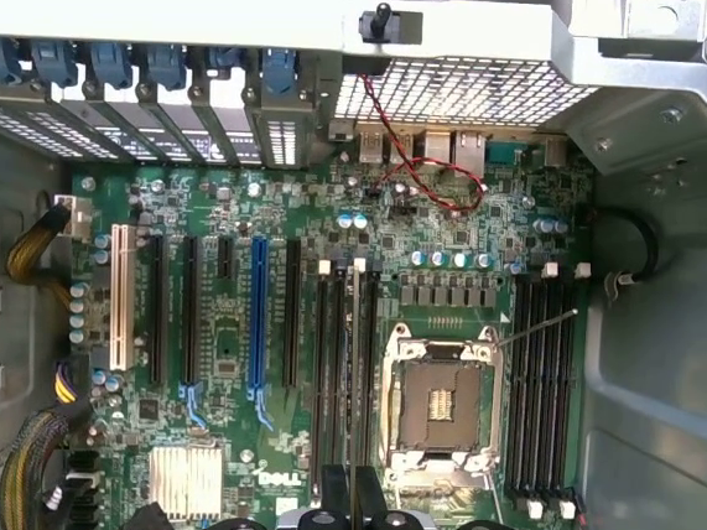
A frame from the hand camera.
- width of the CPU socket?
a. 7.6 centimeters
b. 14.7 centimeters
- a. 7.6 centimeters
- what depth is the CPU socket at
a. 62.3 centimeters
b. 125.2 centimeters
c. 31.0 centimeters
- c. 31.0 centimeters
